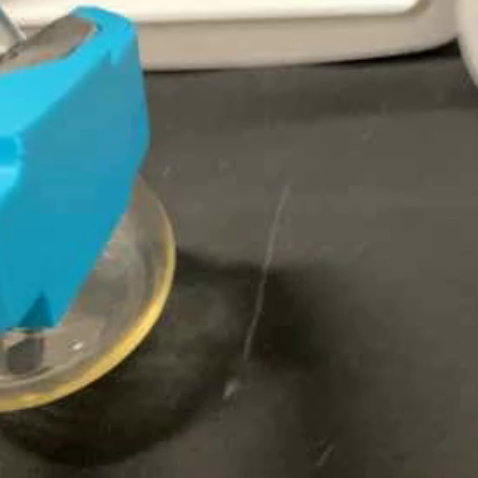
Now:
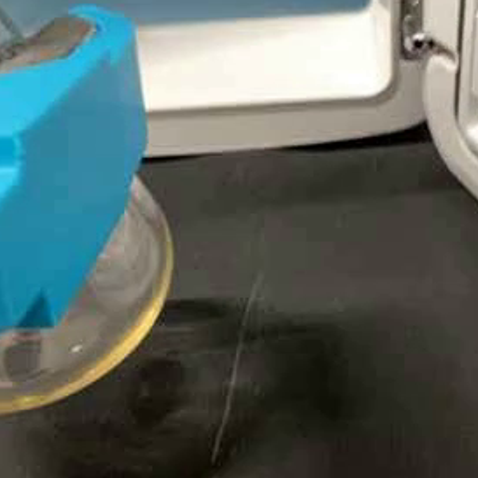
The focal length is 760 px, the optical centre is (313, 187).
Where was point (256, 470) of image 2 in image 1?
[283, 371]
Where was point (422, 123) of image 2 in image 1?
[454, 39]
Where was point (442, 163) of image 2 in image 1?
[471, 81]
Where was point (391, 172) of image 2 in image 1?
[419, 90]
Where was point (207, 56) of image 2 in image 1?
out of view
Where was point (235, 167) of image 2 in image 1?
[259, 81]
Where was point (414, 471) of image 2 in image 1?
[442, 377]
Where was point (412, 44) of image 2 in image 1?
out of view
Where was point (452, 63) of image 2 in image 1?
out of view
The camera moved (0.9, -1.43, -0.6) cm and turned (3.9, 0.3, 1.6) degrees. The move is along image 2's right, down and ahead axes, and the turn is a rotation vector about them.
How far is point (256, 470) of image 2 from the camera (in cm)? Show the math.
Match in image 1: (283, 371)
Lens distortion: small
Without the rotation = (283, 371) rotated by (-3.9, -0.3, -1.6) degrees = (284, 428)
Parallax in y = 428 - 470 = -42 px
Pixels from centre = 428 - 187 = 241 px
Depth = (focal length * move down - pixels from centre * move ahead) / parallax = (760 * (-1.43) - 241 * (-0.6)) / (-42) = (-1086.8 - (-144.6)) / (-42) = -942.2 / (-42) = 22.4 cm
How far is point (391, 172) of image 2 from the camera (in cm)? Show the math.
Match in image 1: (419, 90)
Lens distortion: small
Without the rotation = (419, 90) rotated by (-3.9, -0.3, -1.6) degrees = (412, 139)
Parallax in y = 139 - 172 = -33 px
Pixels from centre = 139 - 187 = -48 px
Depth = (focal length * move down - pixels from centre * move ahead) / parallax = (760 * (-1.43) - (-48) * (-0.6)) / (-33) = (-1086.8 - 28.8) / (-33) = -1115.6 / (-33) = 33.8 cm
